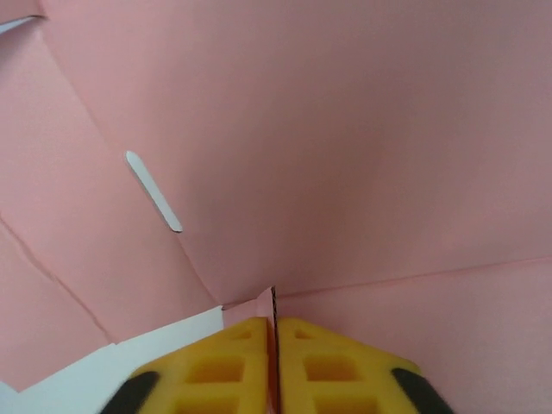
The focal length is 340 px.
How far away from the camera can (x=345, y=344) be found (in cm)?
7.3

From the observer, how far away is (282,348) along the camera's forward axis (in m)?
0.07

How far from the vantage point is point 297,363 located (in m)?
0.07

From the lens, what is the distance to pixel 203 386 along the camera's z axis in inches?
2.31

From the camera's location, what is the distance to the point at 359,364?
67 mm

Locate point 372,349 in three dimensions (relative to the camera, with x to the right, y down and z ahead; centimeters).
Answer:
(2.1, 3.0, 7.1)

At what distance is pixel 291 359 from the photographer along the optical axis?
0.07 meters

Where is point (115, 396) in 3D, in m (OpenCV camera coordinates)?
(-0.026, 0.032, 0.056)

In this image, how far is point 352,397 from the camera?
0.06 meters

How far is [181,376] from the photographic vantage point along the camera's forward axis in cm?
6.2

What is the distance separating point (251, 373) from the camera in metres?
0.06

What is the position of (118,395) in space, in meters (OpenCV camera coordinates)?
(-0.026, 0.032, 0.056)
